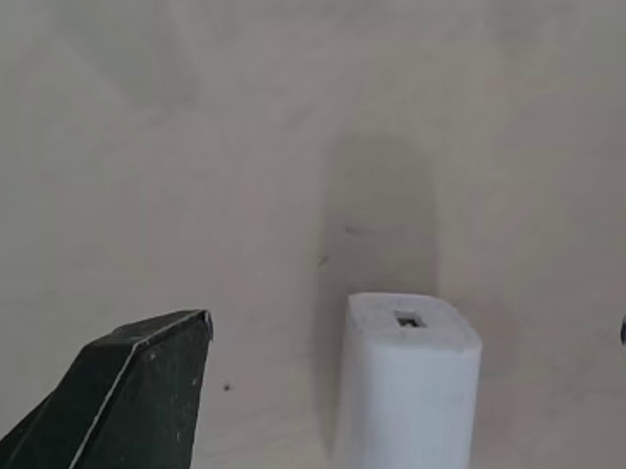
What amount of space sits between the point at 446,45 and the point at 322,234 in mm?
46

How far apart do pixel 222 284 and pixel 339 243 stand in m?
0.03

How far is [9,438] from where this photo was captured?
6.7 cm

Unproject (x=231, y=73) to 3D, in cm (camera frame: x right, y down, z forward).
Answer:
(-1.6, -3.1, 13.6)

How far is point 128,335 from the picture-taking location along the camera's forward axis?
0.08m

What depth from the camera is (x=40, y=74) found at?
133mm

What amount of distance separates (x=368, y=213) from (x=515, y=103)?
0.04m

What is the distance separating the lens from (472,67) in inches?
5.49

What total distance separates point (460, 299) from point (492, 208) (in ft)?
0.07

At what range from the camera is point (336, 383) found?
0.15 metres

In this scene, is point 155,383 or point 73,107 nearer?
point 155,383

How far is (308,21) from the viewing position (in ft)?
0.44

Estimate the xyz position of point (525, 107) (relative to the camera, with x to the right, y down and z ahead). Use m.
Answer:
(0.045, -0.027, 0.142)

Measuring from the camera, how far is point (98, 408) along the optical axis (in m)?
0.07

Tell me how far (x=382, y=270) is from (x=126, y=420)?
8.1cm

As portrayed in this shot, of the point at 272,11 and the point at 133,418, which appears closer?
the point at 133,418

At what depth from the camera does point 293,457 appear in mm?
148

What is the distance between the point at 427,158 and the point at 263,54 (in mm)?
39

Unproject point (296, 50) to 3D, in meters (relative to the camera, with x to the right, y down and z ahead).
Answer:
(-0.003, -0.036, 0.136)

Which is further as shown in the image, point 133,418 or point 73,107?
point 73,107

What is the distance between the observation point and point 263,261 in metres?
0.14
